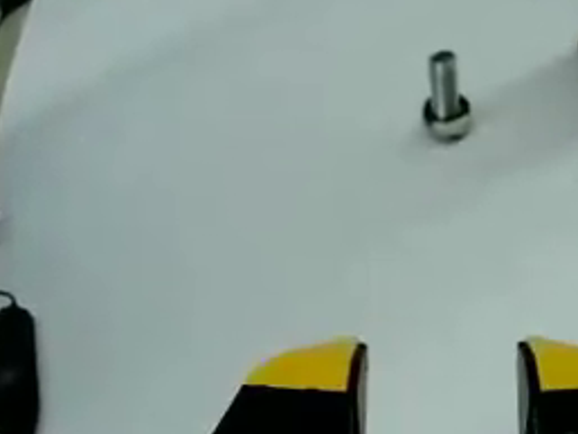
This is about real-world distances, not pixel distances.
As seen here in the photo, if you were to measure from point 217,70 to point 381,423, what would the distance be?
360 millimetres

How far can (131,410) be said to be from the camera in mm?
297

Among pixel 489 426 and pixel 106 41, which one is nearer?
pixel 489 426

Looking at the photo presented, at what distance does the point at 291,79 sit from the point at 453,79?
0.560 feet

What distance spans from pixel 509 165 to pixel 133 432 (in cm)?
32.2

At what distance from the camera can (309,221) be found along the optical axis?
0.335 meters

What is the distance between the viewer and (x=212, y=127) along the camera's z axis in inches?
16.51

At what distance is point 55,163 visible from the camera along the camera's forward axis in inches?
18.38

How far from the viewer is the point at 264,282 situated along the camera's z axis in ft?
1.048

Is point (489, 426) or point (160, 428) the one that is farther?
point (160, 428)

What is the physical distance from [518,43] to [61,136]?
1.591 ft

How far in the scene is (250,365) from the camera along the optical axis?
0.955 ft

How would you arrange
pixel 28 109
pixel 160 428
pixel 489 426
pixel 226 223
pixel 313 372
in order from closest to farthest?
1. pixel 313 372
2. pixel 489 426
3. pixel 160 428
4. pixel 226 223
5. pixel 28 109

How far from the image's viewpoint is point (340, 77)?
408 mm

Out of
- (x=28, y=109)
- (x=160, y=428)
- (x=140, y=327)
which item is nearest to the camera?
(x=160, y=428)

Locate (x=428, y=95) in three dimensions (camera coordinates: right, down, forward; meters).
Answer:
(0.112, -0.099, 0.366)

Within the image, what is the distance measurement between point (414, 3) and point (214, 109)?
0.760 feet

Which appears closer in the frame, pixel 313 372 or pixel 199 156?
pixel 313 372

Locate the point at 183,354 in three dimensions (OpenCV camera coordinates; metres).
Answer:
(-0.075, 0.092, 0.309)

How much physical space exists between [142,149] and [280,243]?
18.3 centimetres

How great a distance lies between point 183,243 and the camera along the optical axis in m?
0.358

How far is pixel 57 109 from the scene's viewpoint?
0.525 m

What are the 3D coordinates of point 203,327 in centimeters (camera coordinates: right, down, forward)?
(-6.0, 7.4, 31.5)
